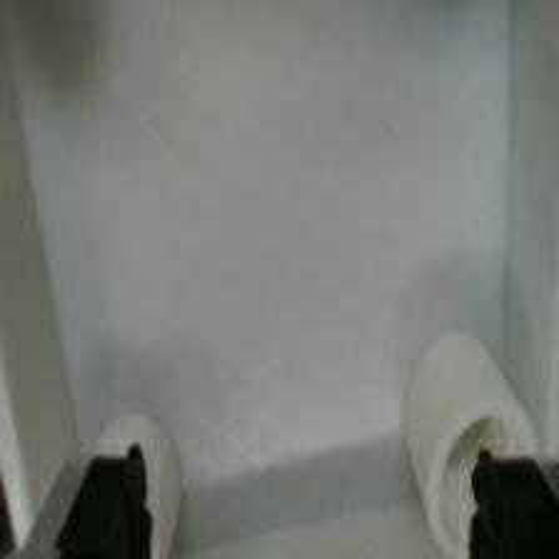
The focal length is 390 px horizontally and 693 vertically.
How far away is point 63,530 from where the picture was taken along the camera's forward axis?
68 millimetres

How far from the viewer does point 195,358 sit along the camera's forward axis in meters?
0.14

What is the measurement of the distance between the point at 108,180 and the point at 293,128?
5.9 centimetres

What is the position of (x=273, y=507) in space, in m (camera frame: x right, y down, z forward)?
(-0.004, 0.049, 0.146)

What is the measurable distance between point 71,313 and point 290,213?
3.00 inches

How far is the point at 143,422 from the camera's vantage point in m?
0.14

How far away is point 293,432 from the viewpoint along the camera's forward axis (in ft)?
0.46

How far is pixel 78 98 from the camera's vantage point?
0.397 feet

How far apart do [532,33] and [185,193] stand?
0.11 metres

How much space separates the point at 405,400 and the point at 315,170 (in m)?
0.06

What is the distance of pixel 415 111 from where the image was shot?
123mm

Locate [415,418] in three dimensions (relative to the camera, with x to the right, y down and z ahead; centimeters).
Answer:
(4.4, 2.7, 13.3)

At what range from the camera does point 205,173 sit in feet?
0.41

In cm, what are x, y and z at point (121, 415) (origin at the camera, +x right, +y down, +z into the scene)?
(-5.7, 2.8, 14.0)

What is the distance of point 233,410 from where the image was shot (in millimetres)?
140

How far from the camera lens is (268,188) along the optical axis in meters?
0.13

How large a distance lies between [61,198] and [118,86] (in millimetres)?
28

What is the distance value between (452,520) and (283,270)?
7.1 centimetres
